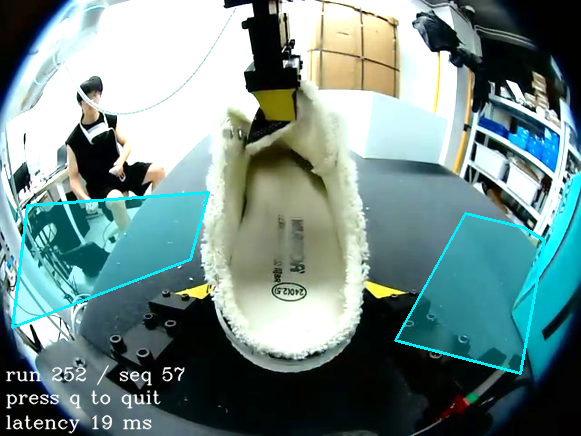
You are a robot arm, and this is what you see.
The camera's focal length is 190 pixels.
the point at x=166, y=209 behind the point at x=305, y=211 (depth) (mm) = 64
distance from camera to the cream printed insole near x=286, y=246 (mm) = 118
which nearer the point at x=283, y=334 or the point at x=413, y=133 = point at x=283, y=334
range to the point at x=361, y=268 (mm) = 84
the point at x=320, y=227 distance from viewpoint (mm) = 124
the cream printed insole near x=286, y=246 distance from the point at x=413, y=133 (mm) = 426
